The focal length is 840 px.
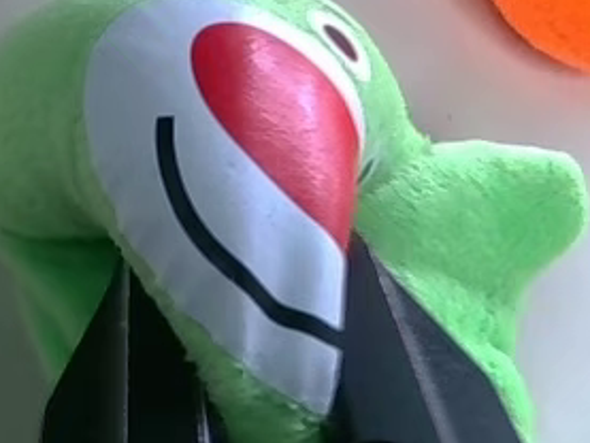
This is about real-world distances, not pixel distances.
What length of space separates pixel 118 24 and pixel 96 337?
27 millimetres

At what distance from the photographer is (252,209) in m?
0.067

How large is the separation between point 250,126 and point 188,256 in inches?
0.47

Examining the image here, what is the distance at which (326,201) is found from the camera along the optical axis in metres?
0.070

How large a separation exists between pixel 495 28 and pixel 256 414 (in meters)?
0.146

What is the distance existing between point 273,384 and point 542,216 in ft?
0.259

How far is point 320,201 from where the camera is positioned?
70 mm

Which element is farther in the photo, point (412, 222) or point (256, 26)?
point (412, 222)

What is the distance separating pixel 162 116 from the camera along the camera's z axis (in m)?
0.068

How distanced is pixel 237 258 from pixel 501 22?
0.144 metres

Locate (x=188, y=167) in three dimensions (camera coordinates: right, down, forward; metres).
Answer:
(-0.009, -0.004, 0.067)

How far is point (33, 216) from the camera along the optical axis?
0.271 ft

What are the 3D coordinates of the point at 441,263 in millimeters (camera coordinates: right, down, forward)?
(19, 6, 122)

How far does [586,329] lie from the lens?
0.535ft

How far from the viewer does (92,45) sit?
7.2cm

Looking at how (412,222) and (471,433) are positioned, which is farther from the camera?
(412,222)

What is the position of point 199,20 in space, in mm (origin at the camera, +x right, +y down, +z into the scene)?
(-8, -18, 73)

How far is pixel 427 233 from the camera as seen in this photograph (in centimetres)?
12.0

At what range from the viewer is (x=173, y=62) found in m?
0.070
